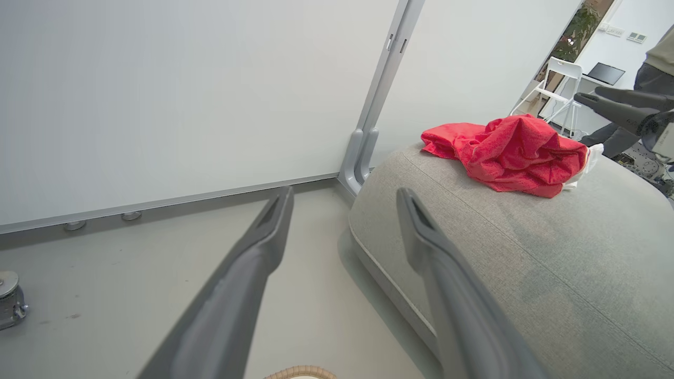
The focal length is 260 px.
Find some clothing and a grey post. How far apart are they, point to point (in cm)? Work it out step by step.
Clothing: at (505, 153), depth: about 40.1 cm
Grey post: at (374, 116), depth: about 77.4 cm
Gap in the image plane: about 21.9 cm
Depth gap = 77.4 - 40.1 = 37.3 cm
Straight-line distance = sqrt(gap in the image plane^2 + depth gap^2) = sqrt(21.9^2 + 37.3^2) = 43.3 cm
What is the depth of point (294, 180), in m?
0.76
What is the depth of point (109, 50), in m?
0.36
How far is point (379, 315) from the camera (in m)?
0.56
